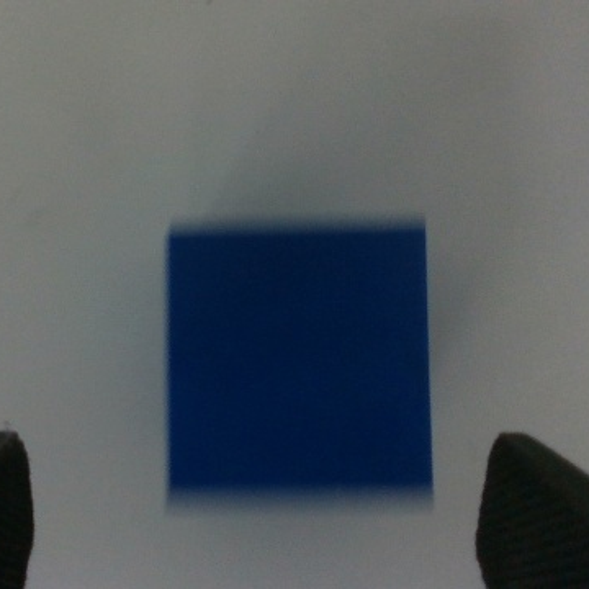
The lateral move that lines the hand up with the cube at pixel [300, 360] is 0.4 in to the right.
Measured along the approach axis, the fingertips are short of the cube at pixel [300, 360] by 0.9 in.
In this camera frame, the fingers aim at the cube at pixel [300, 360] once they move up.
